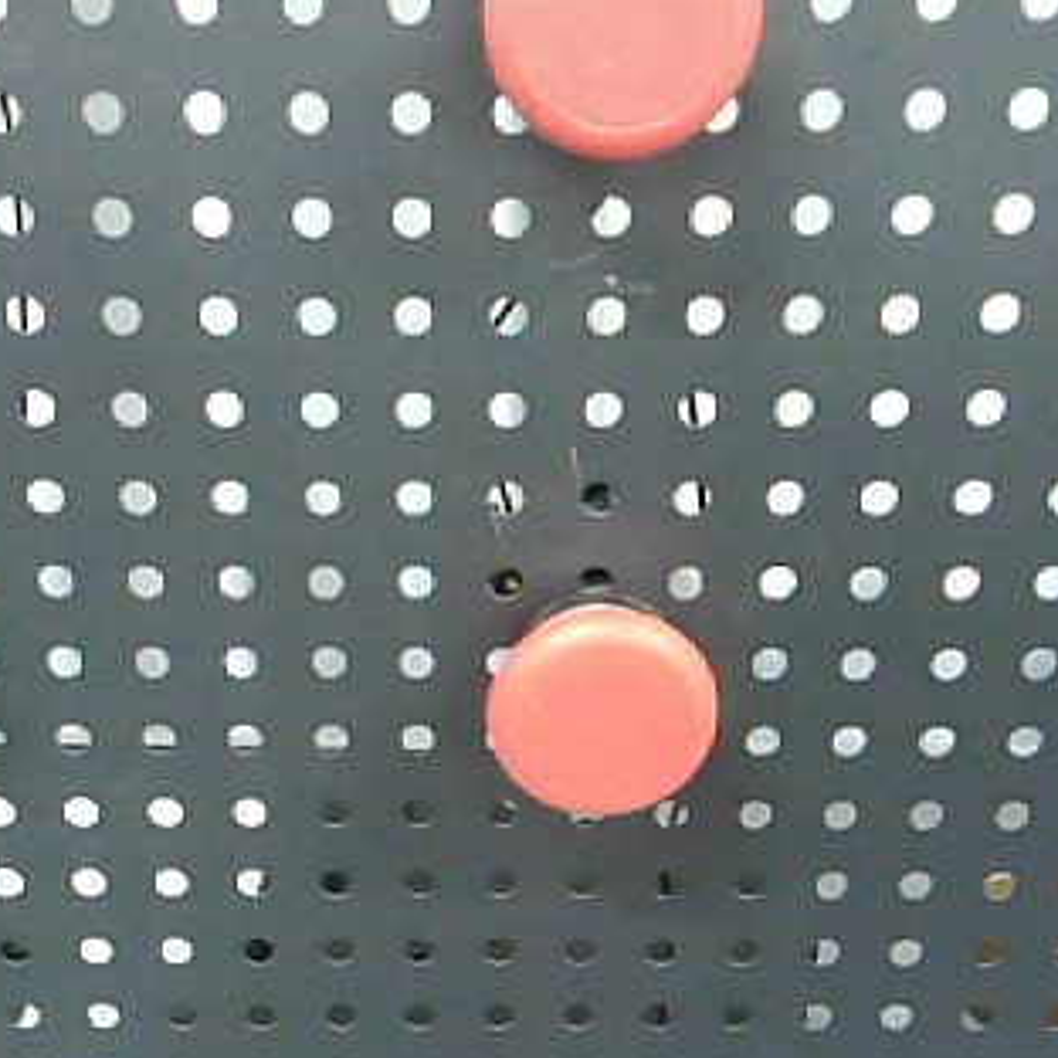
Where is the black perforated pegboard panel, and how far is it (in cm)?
(1056, 1019), 33.5 cm
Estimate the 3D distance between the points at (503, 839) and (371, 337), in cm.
9.9
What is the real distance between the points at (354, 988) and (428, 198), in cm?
15.3
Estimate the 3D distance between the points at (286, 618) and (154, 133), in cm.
8.4
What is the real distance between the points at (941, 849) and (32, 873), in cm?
17.3
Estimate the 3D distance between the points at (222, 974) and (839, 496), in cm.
14.9
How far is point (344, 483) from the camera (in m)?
0.28
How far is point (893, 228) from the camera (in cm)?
26.5
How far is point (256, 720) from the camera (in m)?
0.30
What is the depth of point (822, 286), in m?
0.27
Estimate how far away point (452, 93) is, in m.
0.26
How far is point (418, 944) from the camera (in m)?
0.33
